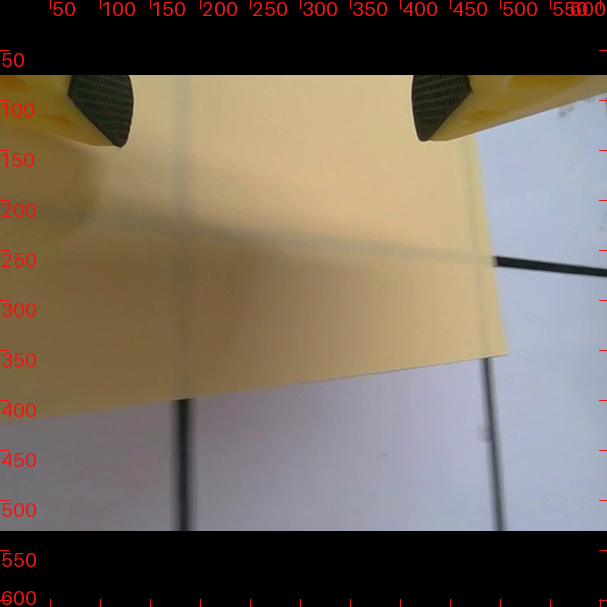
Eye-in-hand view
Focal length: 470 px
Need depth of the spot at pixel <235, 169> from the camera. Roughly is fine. Close to 117mm.
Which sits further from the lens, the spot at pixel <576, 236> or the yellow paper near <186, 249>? The spot at pixel <576, 236> is further.
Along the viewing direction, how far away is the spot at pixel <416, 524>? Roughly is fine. The depth is 132mm.
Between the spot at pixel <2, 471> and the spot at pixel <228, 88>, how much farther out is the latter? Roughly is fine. About 34mm further away.
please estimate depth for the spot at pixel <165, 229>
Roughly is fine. Somewhere near 106mm.
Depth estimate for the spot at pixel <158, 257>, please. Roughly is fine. The spot at pixel <158, 257> sits about 104mm away.
